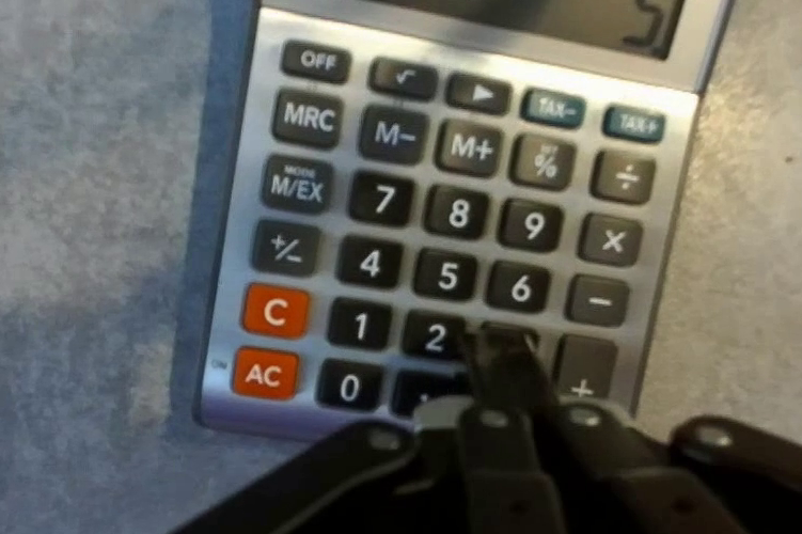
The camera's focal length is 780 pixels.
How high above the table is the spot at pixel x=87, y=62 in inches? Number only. 0.0
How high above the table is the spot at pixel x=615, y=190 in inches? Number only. 0.7
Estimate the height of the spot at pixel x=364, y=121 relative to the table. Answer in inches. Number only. 0.6
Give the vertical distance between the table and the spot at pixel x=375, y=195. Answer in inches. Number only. 0.6
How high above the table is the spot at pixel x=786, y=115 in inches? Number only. 0.0
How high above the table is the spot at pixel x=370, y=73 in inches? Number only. 0.6
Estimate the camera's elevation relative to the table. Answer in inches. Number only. 7.4
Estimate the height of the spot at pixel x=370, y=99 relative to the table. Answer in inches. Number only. 0.6
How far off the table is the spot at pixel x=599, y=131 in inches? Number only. 0.6
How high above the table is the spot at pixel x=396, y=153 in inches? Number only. 0.6
